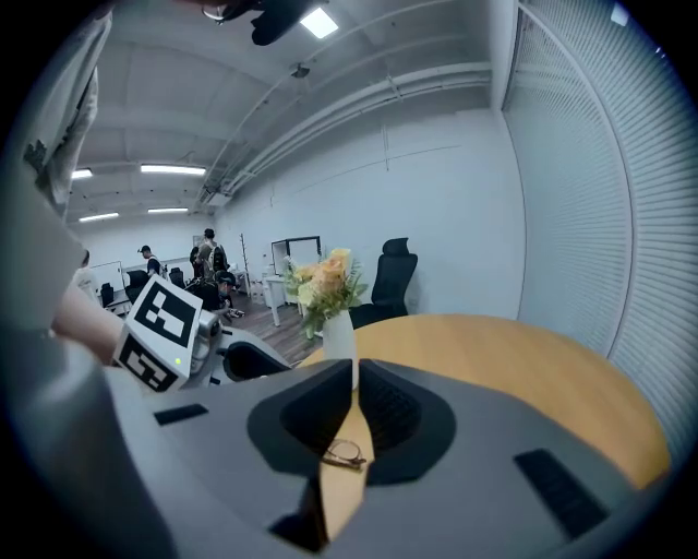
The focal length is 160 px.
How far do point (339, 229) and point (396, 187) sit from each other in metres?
0.953

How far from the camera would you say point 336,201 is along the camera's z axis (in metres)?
2.222

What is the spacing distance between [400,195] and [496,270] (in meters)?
1.309

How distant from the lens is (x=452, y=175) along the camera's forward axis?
1422 millimetres

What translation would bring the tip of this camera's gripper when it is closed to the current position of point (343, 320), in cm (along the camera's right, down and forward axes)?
(-1.7, 2.6, 20.0)

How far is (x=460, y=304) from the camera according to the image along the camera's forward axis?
1.635 m

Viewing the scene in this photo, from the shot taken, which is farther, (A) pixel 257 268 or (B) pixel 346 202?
(A) pixel 257 268

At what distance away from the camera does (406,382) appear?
76 mm

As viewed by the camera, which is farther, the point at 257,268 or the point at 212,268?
the point at 257,268

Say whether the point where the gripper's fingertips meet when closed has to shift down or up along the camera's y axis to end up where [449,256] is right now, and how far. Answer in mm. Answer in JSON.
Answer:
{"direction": "up", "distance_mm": 293}

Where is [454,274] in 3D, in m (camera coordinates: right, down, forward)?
(1.057, -0.043, 1.617)

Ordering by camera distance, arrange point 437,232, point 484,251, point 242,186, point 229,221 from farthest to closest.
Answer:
point 229,221 > point 242,186 > point 437,232 > point 484,251

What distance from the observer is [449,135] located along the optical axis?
1323mm

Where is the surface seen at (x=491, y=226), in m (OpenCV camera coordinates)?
(1.327, -0.509, 1.308)

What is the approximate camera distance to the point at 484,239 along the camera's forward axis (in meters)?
1.370

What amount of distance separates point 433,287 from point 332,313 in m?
1.754

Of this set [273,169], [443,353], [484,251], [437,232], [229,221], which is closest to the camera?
[443,353]

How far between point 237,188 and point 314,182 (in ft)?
7.613

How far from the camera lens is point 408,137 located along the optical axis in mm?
1560

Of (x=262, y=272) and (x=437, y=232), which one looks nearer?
(x=437, y=232)

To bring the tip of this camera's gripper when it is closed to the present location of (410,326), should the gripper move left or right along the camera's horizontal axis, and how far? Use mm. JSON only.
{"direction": "right", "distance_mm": 228}

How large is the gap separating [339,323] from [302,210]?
8.954 feet

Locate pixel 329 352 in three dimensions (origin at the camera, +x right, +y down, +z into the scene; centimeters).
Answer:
(-5.2, 14.8, 31.4)

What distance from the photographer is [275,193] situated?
289.5cm

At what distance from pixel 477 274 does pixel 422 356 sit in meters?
1.493

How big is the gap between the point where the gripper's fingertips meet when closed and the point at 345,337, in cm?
21.6

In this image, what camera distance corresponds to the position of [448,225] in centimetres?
155.4
